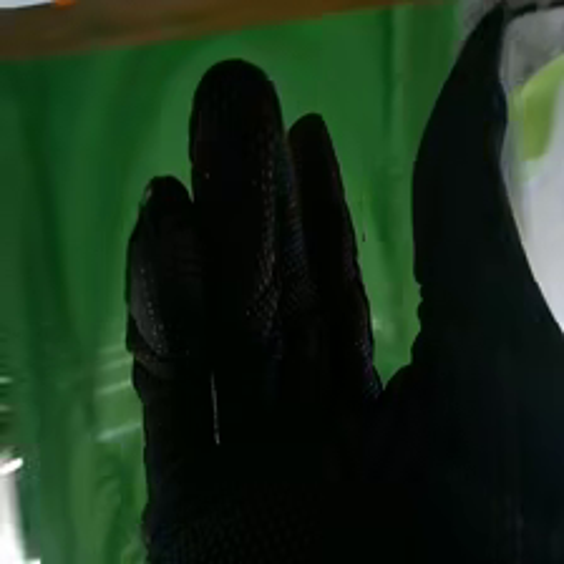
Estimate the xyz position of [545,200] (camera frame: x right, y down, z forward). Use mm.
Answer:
(2193, -379, 2378)

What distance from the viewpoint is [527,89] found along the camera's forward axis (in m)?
2.31

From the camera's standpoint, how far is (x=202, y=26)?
1.154 feet

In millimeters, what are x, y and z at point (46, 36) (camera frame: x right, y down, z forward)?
(-263, -152, 312)

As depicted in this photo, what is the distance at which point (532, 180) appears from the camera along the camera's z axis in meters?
2.36

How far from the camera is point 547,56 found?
7.271 ft

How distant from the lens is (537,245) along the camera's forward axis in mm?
2384

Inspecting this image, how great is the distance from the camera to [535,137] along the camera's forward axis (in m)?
2.33

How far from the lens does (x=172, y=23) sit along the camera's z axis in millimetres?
338

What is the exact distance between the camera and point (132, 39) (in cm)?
34.3

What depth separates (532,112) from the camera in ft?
7.59
